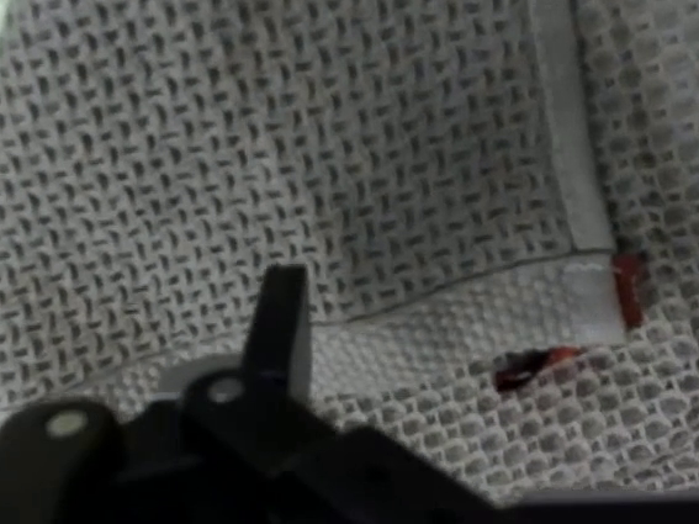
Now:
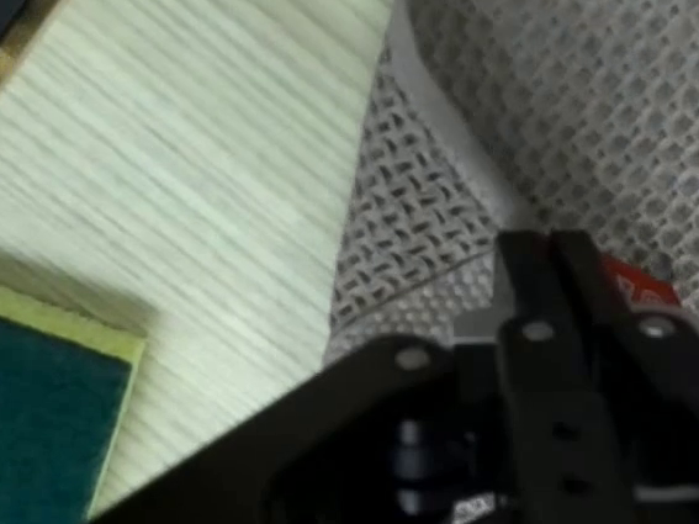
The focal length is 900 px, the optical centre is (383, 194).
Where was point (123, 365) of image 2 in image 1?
out of view
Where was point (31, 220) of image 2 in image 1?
out of view
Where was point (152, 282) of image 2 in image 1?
out of view
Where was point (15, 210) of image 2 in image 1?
out of view
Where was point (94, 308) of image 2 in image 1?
out of view
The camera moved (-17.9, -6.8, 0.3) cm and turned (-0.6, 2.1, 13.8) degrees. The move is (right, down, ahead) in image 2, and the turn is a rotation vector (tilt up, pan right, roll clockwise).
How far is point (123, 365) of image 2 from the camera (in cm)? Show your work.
Match in image 1: out of view, so can't triangulate
Estimated depth ≈ 20.0 cm
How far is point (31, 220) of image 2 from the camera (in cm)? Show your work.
Match in image 1: out of view, so can't triangulate
Estimated depth ≈ 20.4 cm
